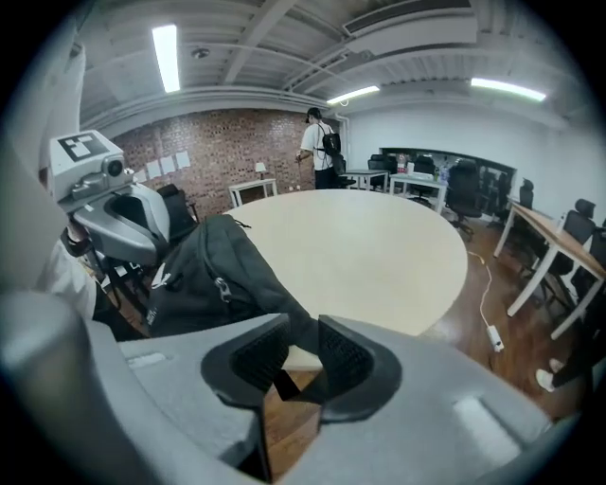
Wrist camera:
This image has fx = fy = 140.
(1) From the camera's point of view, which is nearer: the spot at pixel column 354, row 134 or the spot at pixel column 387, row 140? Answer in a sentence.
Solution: That would be the spot at pixel column 387, row 140.
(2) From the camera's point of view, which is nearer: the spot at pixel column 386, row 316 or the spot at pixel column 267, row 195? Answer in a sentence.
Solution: That would be the spot at pixel column 386, row 316.
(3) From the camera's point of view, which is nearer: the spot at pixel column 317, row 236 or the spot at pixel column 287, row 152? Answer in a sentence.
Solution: That would be the spot at pixel column 317, row 236.
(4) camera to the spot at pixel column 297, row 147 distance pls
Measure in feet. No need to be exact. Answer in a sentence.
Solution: It's about 11 feet away.
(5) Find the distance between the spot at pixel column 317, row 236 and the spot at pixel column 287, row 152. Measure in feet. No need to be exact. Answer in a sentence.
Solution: That's roughly 12 feet.
